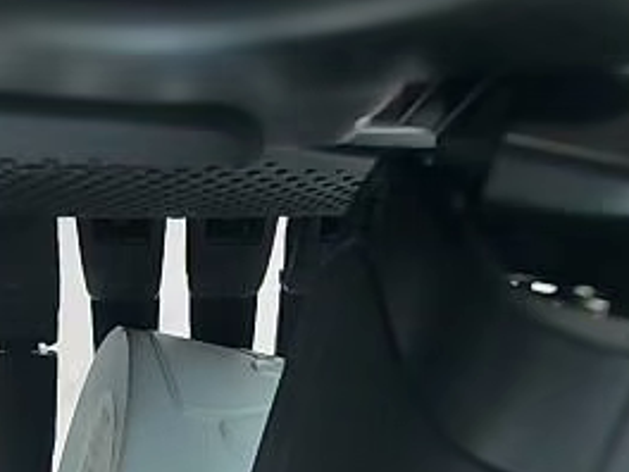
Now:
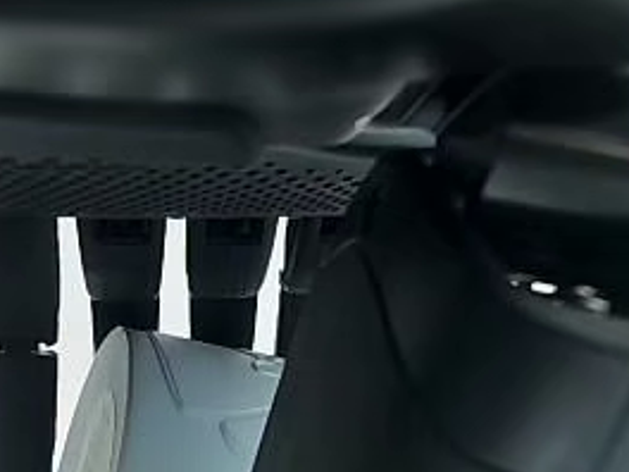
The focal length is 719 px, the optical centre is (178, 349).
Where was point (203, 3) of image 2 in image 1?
on the gripper
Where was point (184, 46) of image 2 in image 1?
on the gripper
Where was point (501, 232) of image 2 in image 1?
on the gripper
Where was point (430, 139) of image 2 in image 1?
on the gripper
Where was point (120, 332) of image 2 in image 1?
on the gripper
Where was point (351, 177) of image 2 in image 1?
on the gripper
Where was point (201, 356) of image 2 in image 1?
on the gripper
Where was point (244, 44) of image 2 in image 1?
on the gripper
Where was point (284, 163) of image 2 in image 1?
on the gripper
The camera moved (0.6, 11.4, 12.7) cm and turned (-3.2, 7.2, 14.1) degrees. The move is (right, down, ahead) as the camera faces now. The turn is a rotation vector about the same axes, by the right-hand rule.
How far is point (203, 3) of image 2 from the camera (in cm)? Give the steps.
In image 1: it moves with the camera, so can't triangulate
Depth by eye ≈ 4.8 cm
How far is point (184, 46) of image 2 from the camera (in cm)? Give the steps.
In image 1: it moves with the camera, so can't triangulate
Depth by eye ≈ 5.0 cm
